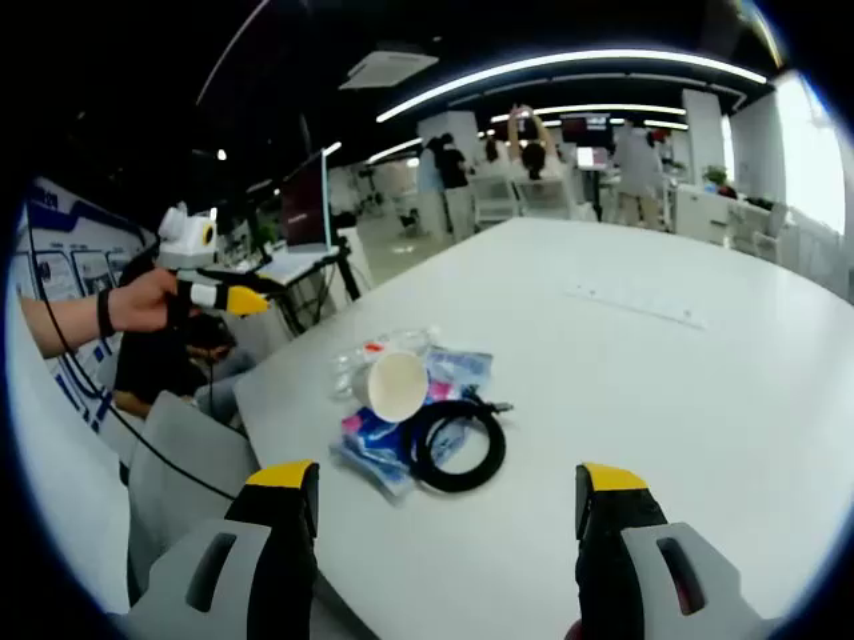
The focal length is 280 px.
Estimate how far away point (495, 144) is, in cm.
265.2
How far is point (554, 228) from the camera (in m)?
0.890
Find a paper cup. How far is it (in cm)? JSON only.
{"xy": [390, 386], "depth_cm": 27.8}
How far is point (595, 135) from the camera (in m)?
2.206
